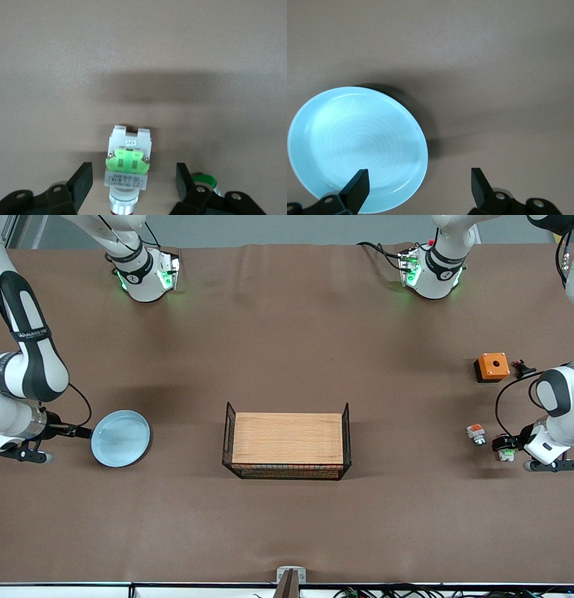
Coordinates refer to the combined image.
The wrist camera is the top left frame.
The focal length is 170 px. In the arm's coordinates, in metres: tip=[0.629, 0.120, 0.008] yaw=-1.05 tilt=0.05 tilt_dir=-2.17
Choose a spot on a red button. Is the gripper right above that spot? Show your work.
Red button: pixel (127, 172)
Spot straight below the gripper: (133, 174)
Error right in the picture ≈ -0.005 m
Error up in the picture ≈ 0.011 m
Picture right, in the arm's axes = (cos(yaw), sin(yaw)) = (cos(-1.05), sin(-1.05)) = (0.498, -0.867)
Picture up, in the arm's axes = (-sin(yaw), cos(yaw)) = (0.867, 0.498)
Move = error right × picture right + error up × picture up = -0.005 × (0.498, -0.867) + 0.011 × (0.867, 0.498) = (0.007, 0.010) m
Target = tip + move = (0.629, 0.120) + (0.007, 0.010) = (0.636, 0.130) m
Distance to move = √(0.007² + 0.010²) = 0.012 m
Lined up (within 0.02 m)? 0.012 < 0.02, so yes
